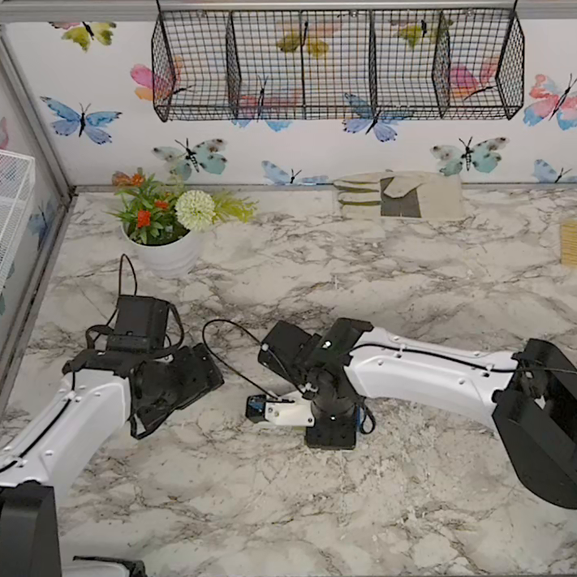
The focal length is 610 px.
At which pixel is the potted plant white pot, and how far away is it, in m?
(179, 255), 1.047 m
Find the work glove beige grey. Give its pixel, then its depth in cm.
(426, 195), 122.5 cm
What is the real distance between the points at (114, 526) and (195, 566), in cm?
12.8
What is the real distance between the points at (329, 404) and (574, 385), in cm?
32.2
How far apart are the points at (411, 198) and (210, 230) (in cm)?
39.8
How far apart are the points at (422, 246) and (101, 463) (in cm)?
65.3
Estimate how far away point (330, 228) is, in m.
1.175
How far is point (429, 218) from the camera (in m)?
1.184
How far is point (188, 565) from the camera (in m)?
0.802
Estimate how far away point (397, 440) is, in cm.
90.8
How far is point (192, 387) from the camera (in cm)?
80.3
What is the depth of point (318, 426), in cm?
80.6
